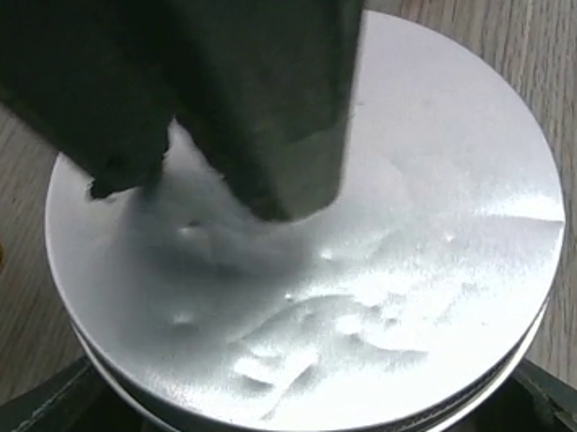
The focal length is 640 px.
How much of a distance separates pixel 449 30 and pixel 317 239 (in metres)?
0.147

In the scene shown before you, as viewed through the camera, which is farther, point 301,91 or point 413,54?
point 413,54

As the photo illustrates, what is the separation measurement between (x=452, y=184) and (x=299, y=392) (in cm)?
4.0

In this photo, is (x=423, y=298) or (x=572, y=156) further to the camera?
(x=572, y=156)

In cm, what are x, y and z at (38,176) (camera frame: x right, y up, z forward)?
(-7.5, 1.2, 19.9)

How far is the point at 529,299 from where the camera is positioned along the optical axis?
0.288 feet

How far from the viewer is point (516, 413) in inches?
4.24

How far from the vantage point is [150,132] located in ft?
0.260

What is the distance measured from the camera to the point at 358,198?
9.8 centimetres

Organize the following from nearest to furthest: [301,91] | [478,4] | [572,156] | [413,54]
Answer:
[301,91] < [413,54] < [572,156] < [478,4]

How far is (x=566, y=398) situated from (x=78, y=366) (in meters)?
0.087

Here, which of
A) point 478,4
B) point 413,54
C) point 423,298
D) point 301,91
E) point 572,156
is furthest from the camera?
point 478,4

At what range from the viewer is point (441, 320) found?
8.7cm

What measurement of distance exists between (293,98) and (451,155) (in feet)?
0.138

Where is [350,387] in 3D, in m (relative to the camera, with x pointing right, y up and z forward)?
(0.008, -0.023, 0.083)

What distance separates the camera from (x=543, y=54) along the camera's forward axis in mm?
206

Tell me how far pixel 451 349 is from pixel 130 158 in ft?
0.163

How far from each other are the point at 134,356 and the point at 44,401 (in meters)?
0.025

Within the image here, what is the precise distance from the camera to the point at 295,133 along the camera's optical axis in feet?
0.234

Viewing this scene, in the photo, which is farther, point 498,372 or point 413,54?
point 413,54

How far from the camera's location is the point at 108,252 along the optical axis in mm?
96

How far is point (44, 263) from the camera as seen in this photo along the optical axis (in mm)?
180

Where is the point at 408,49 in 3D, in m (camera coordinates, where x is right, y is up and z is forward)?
(0.021, 0.029, 0.114)
